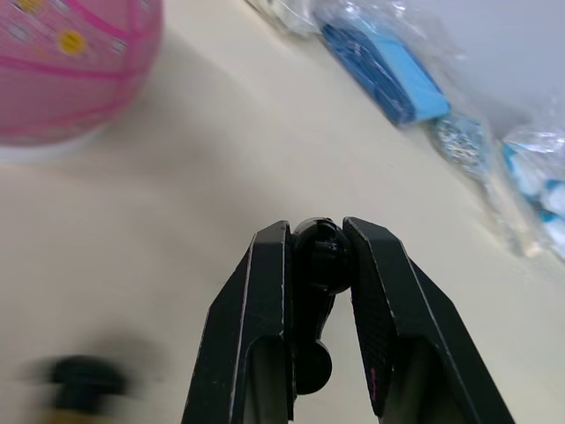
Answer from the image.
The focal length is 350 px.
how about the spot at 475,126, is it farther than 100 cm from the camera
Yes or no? no
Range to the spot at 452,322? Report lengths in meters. around 0.062 m
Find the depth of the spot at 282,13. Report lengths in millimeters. around 408 mm
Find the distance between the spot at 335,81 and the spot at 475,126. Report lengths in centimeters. around 22.5 cm
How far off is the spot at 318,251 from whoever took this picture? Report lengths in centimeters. around 8.5 cm
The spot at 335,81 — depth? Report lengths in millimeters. around 433 mm
